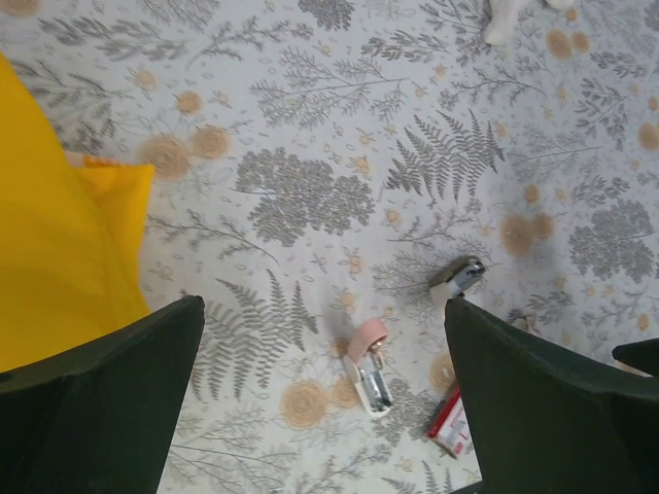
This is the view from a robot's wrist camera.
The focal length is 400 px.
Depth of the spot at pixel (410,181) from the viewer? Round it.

16 inches

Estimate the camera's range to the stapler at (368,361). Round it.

13 inches

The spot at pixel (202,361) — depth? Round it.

13 inches

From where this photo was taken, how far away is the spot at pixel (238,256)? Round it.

13 inches

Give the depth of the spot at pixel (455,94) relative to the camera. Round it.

17 inches

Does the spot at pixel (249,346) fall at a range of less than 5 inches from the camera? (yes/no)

no

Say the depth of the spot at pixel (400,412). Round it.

15 inches

